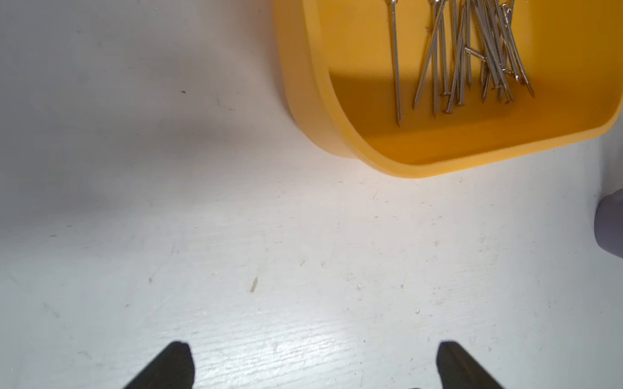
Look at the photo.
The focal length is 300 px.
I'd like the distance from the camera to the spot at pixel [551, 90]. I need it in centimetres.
22.9 cm from the camera.
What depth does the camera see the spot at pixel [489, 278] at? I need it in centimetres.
Maybe 25.6 cm.
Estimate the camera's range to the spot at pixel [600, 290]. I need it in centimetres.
The spot at pixel [600, 290] sits about 33.7 cm away.
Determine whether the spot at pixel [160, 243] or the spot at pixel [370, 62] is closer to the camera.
The spot at pixel [160, 243] sits closer.
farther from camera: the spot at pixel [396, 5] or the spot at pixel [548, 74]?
The spot at pixel [548, 74] is the more distant one.
